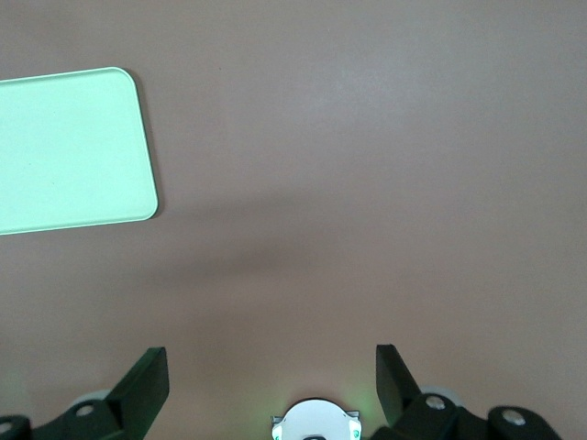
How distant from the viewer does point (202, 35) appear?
1.908 feet

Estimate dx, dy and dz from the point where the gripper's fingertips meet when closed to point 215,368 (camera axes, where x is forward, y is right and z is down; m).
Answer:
(0.561, -0.155, 0.241)

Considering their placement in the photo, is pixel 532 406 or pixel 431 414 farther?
pixel 532 406

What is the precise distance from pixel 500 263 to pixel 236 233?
0.492 meters

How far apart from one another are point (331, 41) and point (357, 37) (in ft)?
0.138

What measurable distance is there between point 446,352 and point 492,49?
0.553 m

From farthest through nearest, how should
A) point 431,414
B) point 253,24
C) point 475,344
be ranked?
point 475,344
point 253,24
point 431,414

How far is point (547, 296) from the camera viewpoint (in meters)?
0.663

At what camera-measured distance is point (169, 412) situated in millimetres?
754

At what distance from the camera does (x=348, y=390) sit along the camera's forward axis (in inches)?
28.58

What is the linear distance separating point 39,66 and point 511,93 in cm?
79.8

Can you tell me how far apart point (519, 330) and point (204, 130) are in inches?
27.63

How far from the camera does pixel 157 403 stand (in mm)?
136

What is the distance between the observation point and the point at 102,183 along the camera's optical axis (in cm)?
64.1

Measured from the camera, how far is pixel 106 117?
2.016ft

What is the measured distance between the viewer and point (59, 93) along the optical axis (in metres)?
0.607

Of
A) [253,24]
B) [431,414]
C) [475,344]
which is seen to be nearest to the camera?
[431,414]

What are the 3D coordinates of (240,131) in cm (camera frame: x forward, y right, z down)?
(61.5, -9.5, -15.6)

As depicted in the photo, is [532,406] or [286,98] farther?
[532,406]

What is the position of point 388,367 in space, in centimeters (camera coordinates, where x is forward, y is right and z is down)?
(12.7, 3.3, 5.3)

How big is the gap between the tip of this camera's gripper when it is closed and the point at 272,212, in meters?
0.489

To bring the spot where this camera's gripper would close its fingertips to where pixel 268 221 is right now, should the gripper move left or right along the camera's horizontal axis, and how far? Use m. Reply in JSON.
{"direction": "left", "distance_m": 0.039}

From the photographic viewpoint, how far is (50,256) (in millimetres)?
682

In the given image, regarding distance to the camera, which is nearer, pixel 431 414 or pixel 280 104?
pixel 431 414

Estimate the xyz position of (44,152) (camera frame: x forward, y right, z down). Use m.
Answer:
(0.630, -0.450, -0.123)

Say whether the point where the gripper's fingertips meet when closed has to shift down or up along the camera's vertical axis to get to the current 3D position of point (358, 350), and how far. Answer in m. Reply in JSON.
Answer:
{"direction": "down", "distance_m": 0.197}

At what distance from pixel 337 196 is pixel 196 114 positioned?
285 mm
